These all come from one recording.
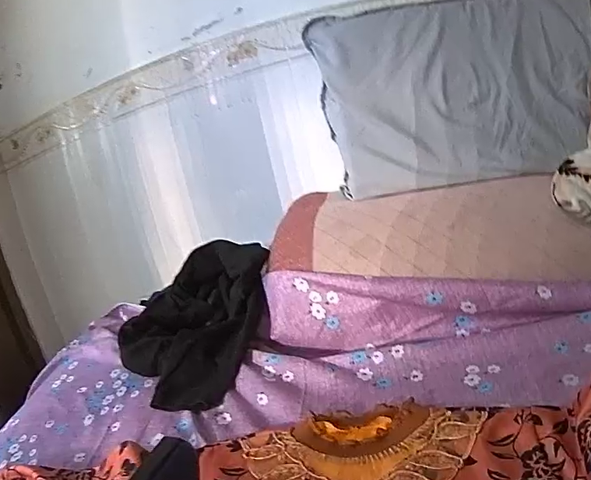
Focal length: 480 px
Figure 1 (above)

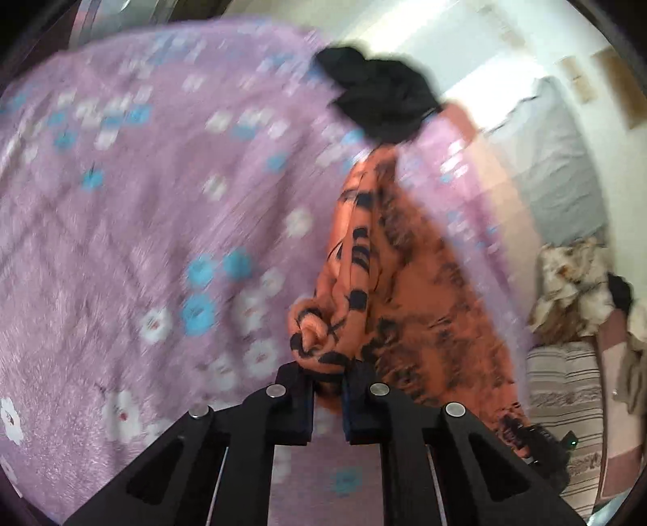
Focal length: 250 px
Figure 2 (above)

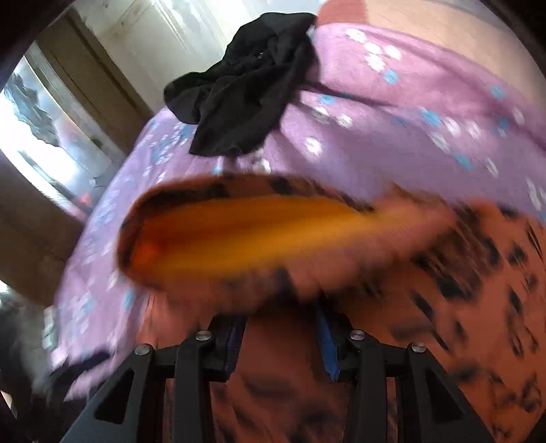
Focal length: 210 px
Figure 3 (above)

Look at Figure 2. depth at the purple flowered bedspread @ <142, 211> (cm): 11.2
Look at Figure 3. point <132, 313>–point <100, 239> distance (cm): 19.7
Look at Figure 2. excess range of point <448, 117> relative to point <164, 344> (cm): 33.3
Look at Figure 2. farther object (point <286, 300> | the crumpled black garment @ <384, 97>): crumpled black garment @ <384, 97>
